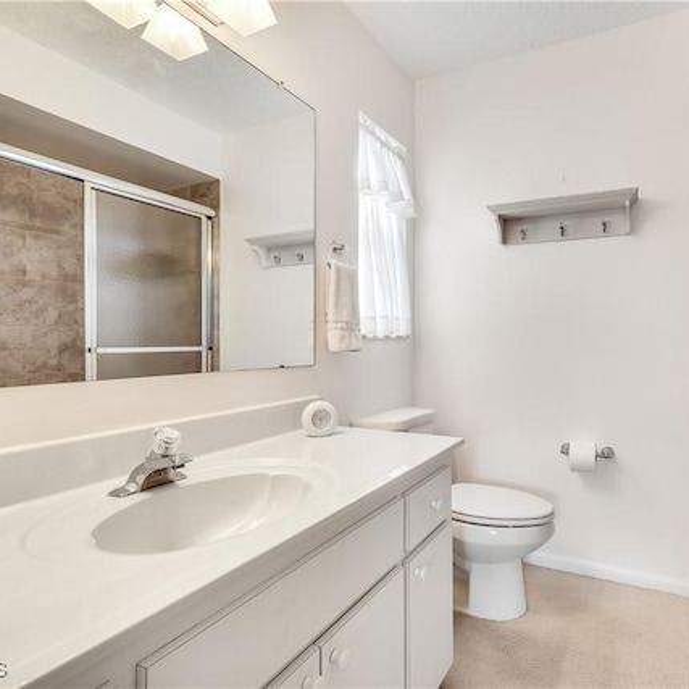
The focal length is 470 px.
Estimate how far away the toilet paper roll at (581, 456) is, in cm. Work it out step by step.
Edge pixels: (565, 455), (597, 455)
True size ≈ 13.8 cm
Size in the image = 597 − 565 = 32 px
Distance = focal length × true size / size in the image = 470 × 13.8 / 32 = 202.7 cm
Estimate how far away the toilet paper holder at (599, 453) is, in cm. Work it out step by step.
Edge pixels: (559, 448), (615, 453)
True size ≈ 24.2 cm
Size in the image = √((615 − 559)² + (453 − 448)²) = 56 px
Distance = focal length × true size / size in the image = 470 × 24.2 / 56 = 203.1 cm
